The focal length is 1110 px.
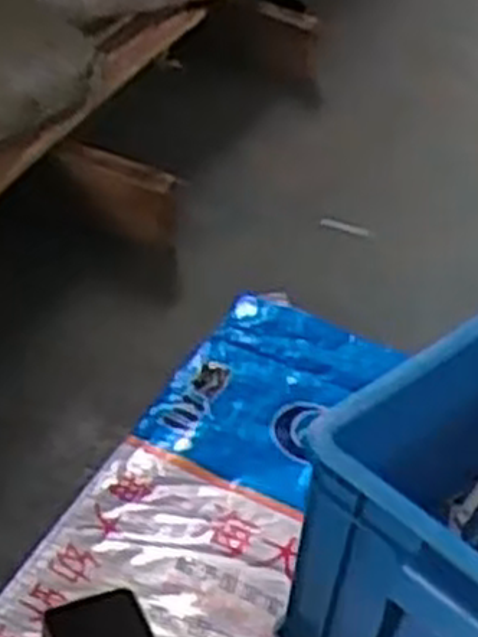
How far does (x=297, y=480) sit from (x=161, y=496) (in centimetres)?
11.8

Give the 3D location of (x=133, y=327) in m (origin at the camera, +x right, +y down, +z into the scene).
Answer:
(-0.104, 0.010, 1.099)

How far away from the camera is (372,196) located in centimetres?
145.0

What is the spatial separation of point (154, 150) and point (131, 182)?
1.486ft

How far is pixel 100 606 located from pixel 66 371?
27.4 centimetres

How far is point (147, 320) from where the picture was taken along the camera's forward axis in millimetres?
1118

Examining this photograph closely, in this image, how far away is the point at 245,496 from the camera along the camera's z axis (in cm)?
91.7

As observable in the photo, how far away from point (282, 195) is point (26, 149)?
0.398 meters

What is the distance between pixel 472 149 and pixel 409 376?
81.7 centimetres

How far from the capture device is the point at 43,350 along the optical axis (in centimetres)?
102.9

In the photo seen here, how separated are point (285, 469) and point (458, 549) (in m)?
0.340

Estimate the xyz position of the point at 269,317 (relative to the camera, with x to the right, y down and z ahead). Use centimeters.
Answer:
(3.0, 0.0, 111.1)

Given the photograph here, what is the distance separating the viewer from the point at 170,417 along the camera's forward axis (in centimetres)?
98.4

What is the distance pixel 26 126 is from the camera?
113.4cm

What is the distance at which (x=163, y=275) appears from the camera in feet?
3.821

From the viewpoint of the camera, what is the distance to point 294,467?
95.7 cm

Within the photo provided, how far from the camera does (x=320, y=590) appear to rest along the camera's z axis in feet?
2.630

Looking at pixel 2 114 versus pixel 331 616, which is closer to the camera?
pixel 331 616

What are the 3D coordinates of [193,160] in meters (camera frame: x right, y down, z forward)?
(-0.065, -0.220, 1.605)
